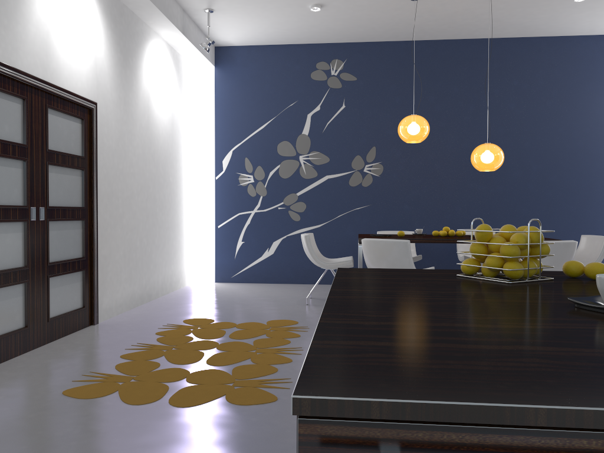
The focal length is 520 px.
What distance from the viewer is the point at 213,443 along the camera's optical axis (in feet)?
7.74

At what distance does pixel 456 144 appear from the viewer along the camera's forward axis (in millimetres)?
7396

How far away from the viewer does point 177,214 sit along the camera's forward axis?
7043 mm

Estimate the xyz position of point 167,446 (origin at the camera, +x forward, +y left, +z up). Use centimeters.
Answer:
(233, 60, -98)

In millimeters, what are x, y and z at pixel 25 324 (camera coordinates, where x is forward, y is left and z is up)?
(3887, 2058, -725)

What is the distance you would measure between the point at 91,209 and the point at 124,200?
661 mm

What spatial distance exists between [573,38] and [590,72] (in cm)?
53

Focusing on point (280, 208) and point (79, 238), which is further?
point (280, 208)

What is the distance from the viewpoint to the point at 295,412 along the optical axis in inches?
21.1

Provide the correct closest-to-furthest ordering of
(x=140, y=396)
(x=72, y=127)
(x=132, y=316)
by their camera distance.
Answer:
(x=140, y=396) < (x=72, y=127) < (x=132, y=316)

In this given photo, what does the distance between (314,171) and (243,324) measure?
3295 millimetres

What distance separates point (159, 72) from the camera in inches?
251

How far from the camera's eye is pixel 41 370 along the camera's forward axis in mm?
3452

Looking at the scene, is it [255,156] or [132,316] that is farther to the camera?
[255,156]

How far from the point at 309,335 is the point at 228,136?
4.16 meters

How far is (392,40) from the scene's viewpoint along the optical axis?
7424mm

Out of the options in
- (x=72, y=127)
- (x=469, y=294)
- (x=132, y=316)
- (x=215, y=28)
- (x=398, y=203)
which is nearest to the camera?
(x=469, y=294)

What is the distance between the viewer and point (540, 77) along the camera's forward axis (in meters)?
7.25

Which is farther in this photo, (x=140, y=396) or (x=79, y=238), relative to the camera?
(x=79, y=238)

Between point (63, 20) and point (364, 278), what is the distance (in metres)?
3.97

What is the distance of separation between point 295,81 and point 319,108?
53cm

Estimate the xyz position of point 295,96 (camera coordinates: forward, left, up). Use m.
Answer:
(7.62, 0.09, 1.89)

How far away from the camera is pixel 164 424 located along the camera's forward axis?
8.45 ft
